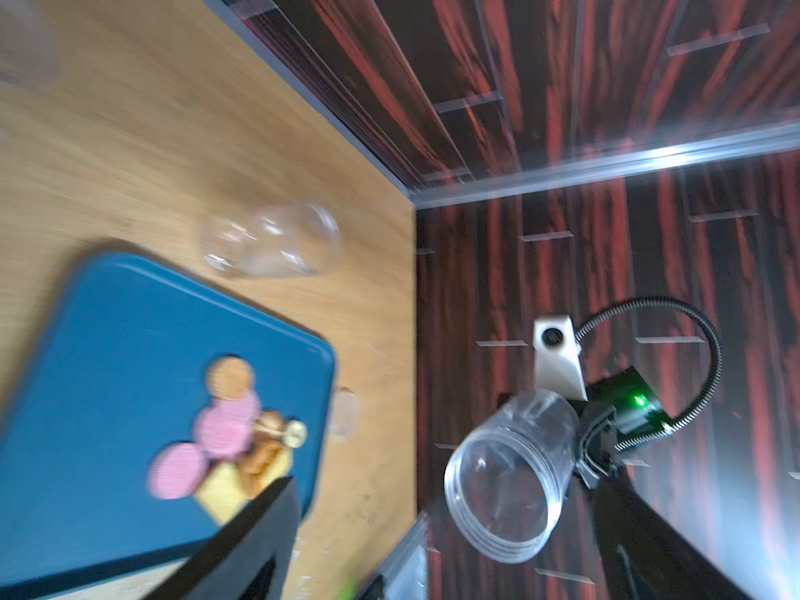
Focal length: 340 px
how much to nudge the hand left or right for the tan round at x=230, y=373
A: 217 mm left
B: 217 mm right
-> A: 217 mm left
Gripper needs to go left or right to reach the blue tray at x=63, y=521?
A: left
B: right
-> A: left
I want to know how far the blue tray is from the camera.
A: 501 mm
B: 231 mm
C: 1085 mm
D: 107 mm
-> B: 231 mm
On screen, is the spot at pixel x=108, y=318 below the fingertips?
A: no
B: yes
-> A: no
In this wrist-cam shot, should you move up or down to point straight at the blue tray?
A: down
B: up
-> A: down
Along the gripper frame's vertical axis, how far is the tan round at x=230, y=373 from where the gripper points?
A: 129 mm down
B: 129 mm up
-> A: 129 mm down
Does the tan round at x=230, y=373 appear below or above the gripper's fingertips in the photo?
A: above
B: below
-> A: above
